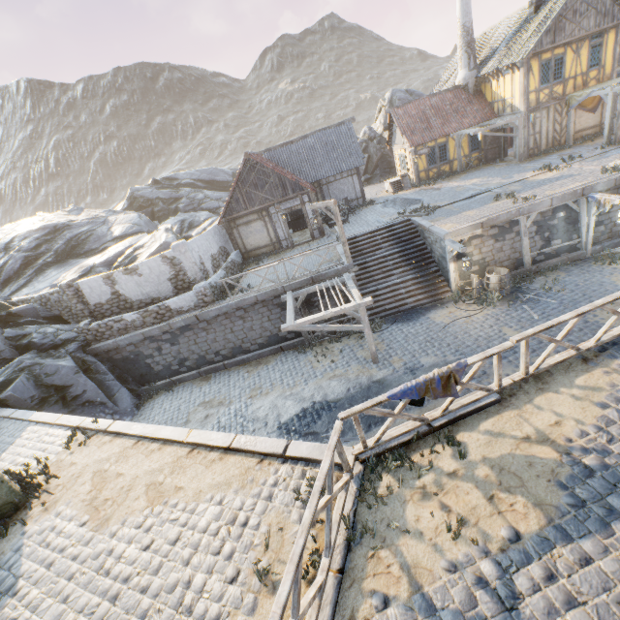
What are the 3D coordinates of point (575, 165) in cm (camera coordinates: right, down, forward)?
(1469, -800, 1712)

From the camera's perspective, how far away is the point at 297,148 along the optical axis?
2350 centimetres

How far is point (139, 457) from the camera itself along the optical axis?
7758 mm

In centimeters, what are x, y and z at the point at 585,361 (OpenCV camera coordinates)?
(554, 104, 623)

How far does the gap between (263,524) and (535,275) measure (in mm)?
15793

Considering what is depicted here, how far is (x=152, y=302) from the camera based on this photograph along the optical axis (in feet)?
53.0

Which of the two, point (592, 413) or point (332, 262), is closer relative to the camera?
point (592, 413)

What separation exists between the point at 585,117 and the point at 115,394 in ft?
108

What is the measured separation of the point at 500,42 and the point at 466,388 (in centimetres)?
2553

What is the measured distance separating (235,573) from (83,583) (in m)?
2.97

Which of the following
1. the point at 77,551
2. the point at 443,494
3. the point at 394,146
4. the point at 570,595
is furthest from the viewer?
the point at 394,146

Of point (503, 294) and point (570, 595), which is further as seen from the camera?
point (503, 294)

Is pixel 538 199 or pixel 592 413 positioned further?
pixel 538 199

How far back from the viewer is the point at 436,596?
13.0 feet

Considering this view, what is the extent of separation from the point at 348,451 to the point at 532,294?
41.1ft

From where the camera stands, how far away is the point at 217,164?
7431cm

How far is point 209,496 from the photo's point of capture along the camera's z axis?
620 cm

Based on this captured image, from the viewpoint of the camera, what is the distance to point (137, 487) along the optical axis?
696 centimetres

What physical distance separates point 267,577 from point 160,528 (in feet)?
8.37

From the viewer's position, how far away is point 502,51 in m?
20.8

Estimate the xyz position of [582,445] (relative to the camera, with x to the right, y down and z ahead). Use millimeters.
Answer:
(4347, 2154, 4941)

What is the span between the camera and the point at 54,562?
19.7 feet

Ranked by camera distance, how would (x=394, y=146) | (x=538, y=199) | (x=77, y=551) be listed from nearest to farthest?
(x=77, y=551) → (x=538, y=199) → (x=394, y=146)
